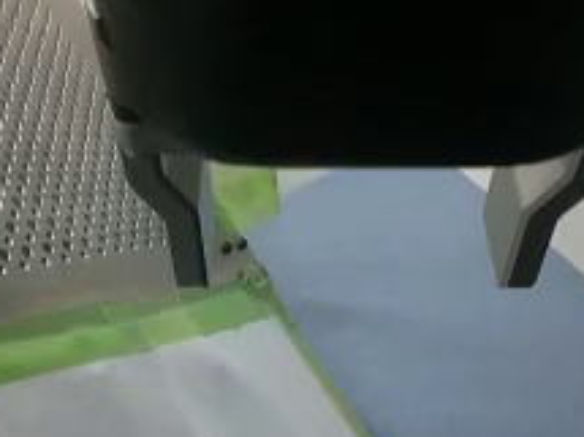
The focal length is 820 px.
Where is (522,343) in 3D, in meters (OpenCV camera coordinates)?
(0.281, 0.152, 1.004)

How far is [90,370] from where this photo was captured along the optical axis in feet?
1.735

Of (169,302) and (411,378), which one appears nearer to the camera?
(169,302)

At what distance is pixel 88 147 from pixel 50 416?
0.909 feet

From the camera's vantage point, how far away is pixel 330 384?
760mm

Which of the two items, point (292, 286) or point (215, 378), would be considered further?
point (292, 286)

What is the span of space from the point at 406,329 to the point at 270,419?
35.3 centimetres

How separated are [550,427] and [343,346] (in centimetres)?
25.0

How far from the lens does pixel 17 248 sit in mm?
549

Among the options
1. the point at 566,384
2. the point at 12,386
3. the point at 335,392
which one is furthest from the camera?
the point at 566,384

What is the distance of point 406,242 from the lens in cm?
106.7

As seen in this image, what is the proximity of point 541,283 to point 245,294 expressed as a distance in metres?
0.511

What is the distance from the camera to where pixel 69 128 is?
2.267ft

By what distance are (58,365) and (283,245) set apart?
1.675ft

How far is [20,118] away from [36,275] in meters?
0.161

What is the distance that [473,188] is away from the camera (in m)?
1.176

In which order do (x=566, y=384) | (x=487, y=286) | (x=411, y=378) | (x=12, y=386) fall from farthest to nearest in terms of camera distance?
(x=487, y=286) > (x=566, y=384) > (x=411, y=378) > (x=12, y=386)

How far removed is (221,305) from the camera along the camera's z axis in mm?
694

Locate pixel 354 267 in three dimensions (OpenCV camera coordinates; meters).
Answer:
(0.077, 0.060, 1.009)

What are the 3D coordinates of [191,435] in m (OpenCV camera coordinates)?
(-0.070, 0.151, 0.569)

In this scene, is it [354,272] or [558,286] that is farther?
[558,286]

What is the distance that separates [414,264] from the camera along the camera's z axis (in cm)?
104.5

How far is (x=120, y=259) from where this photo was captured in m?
0.628
